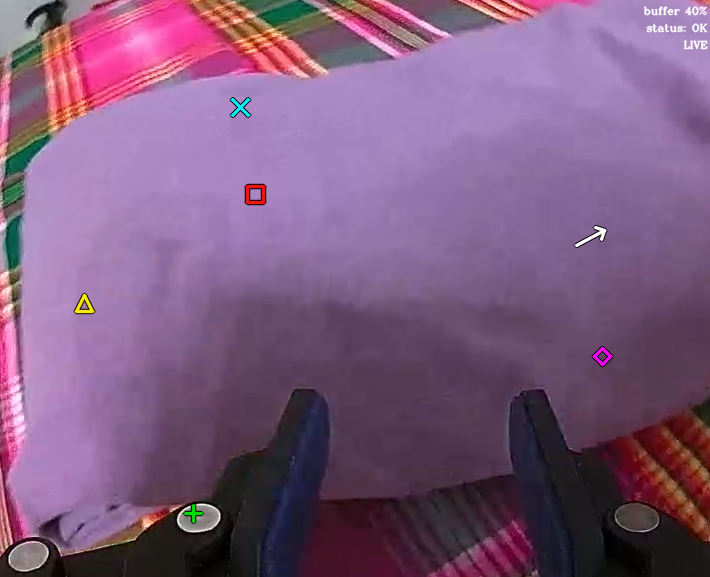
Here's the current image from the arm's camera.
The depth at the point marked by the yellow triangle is 15.7cm.
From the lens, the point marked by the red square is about 18.4cm away.
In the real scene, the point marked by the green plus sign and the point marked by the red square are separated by 12.1cm, point to point.
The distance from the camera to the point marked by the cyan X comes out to 21.7cm.
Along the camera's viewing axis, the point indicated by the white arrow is 16.8cm out.
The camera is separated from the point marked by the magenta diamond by 15.6cm.
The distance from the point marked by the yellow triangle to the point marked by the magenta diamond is 14.8cm.
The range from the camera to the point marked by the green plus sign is 8.1cm.
